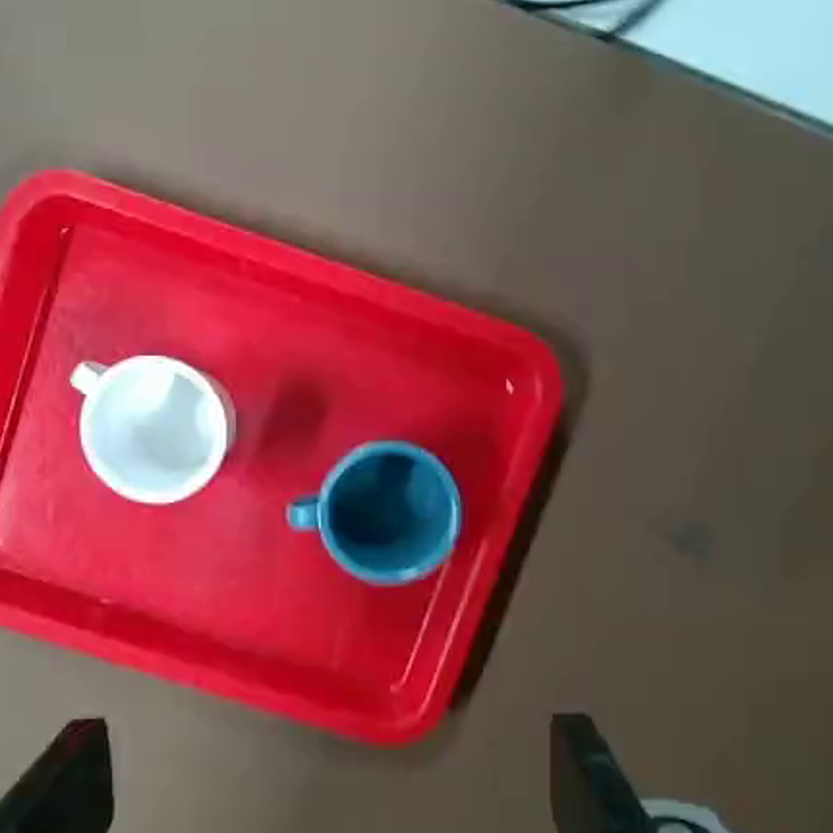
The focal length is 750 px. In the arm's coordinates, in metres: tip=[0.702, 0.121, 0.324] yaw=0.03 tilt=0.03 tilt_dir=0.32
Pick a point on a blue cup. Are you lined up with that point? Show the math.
Blue cup: at (385, 509)
Spot straight below the gripper: (351, 495)
Error right in the image ≈ 0.021 m
Error up in the image ≈ -0.009 m
Image right, in the arm's axes = (cos(yaw), sin(yaw)) = (cos(0.03), sin(0.03)) = (1.000, 0.030)
Image up, in the arm's axes = (-sin(yaw), cos(yaw)) = (-0.030, 1.000)
Move = error right · image right + error up · image up = 0.021 · (1.000, 0.030) + (-0.009) · (-0.030, 1.000) = (0.021, -0.008) m
Goal = tip + move = (0.702, 0.121) + (0.021, -0.008) = (0.723, 0.113) m
Distance to move = √(0.021² + (-0.008)²) = 0.022 m
Lined up (within 0.02 m)? 0.022 ≥ 0.02, so no
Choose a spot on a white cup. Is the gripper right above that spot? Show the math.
White cup: at (157, 418)
Spot straight below the gripper: (351, 495)
Error right in the image ≈ -0.114 m
Error up in the image ≈ 0.049 m
Image right, in the arm's axes = (cos(yaw), sin(yaw)) = (cos(0.03), sin(0.03)) = (1.000, 0.030)
Image up, in the arm's axes = (-sin(yaw), cos(yaw)) = (-0.030, 1.000)
Move = error right · image right + error up · image up = -0.114 · (1.000, 0.030) + 0.049 · (-0.030, 1.000) = (-0.115, 0.046) m
Goal = tip + move = (0.702, 0.121) + (-0.115, 0.046) = (0.587, 0.167) m
Distance to move = √((-0.115)² + 0.046²) = 0.124 m
Lined up (within 0.02 m)? 0.124 ≥ 0.02, so no
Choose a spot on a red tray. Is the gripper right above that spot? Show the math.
Red tray: at (201, 592)
Spot straight below the gripper: (351, 495)
Error right in the image ≈ -0.095 m
Error up in the image ≈ -0.061 m
Image right, in the arm's axes = (cos(yaw), sin(yaw)) = (cos(0.03), sin(0.03)) = (1.000, 0.030)
Image up, in the arm's axes = (-sin(yaw), cos(yaw)) = (-0.030, 1.000)
Move = error right · image right + error up · image up = -0.095 · (1.000, 0.030) + (-0.061) · (-0.030, 1.000) = (-0.093, -0.064) m
Goal = tip + move = (0.702, 0.121) + (-0.093, -0.064) = (0.609, 0.057) m
Distance to move = √((-0.093)² + (-0.064)²) = 0.113 m
Lined up (within 0.02 m)? 0.113 ≥ 0.02, so no
